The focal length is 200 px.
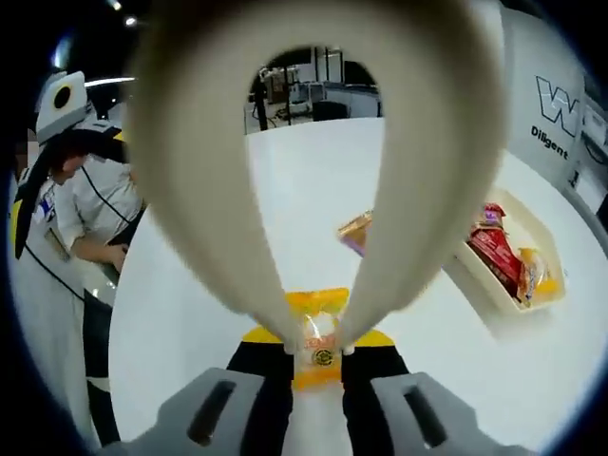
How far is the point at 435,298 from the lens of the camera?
0.142 metres

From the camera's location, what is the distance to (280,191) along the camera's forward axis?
268 millimetres

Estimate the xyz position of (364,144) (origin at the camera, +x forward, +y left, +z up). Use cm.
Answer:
(38.7, -10.5, 19.7)

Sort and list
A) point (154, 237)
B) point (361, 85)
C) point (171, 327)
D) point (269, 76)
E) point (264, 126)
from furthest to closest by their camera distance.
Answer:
point (269, 76) → point (361, 85) → point (264, 126) → point (154, 237) → point (171, 327)

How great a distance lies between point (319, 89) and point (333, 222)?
4.545 m

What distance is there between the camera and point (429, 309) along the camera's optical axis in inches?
5.39

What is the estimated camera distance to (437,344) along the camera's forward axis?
0.115m

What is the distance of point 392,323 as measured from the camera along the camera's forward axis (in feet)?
0.438

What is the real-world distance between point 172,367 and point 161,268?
0.120 metres

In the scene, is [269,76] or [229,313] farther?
[269,76]

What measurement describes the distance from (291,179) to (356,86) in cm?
271.0

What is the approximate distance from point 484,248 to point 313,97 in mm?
4457

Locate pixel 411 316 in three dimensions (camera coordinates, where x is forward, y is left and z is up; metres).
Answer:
(0.135, -0.075, -0.062)

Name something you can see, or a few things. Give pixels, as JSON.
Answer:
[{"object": "yellow packet", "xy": [320, 347]}, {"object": "container", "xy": [496, 285]}]

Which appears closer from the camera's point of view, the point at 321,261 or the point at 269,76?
the point at 321,261

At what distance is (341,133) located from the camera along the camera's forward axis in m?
0.453

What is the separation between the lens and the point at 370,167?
0.307 meters

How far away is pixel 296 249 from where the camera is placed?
0.629 feet
